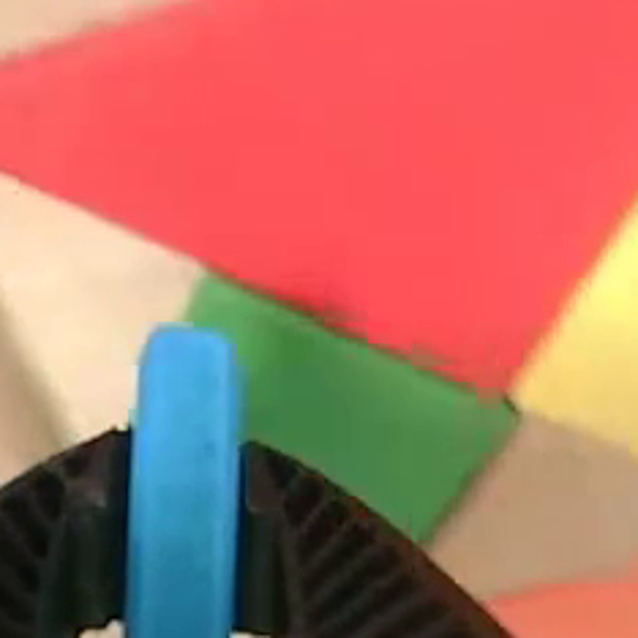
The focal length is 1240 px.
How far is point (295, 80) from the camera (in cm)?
12.4
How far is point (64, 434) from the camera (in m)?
0.150
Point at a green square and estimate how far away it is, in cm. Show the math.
Position in the image: (391, 429)
Edge pixels: (191, 301), (470, 477)
Size in the image = sqrt((470 - 191)^2 + (477 - 301)^2) = 330 px
Physical size: about 3.9 cm
Distance from the camera = focal length * physical size / size in the image = 1240 * 3.9 / 330 = 14.7 cm
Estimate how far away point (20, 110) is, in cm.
12.7
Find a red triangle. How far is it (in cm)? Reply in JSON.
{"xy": [404, 129], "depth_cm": 12.6}
